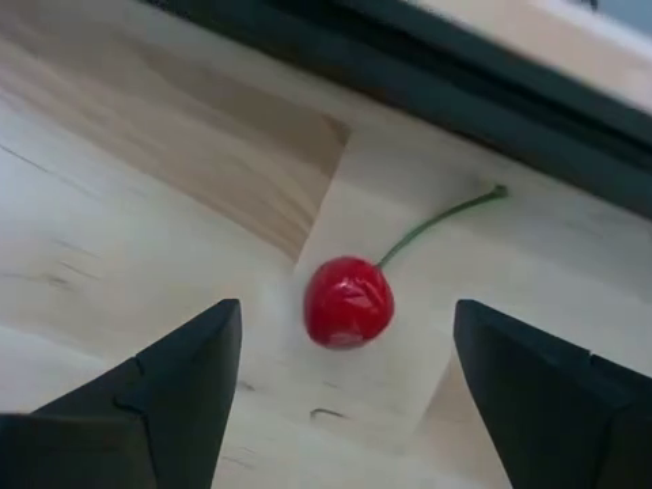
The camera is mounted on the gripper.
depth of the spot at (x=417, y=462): 14.5 cm
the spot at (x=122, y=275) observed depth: 12.8 cm
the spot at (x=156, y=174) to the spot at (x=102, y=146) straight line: 1.6 cm
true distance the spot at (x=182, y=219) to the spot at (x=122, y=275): 2.5 cm
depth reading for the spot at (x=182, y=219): 12.5 cm
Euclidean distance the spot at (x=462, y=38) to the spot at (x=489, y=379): 8.0 cm
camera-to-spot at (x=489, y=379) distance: 9.2 cm
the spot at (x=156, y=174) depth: 12.2 cm
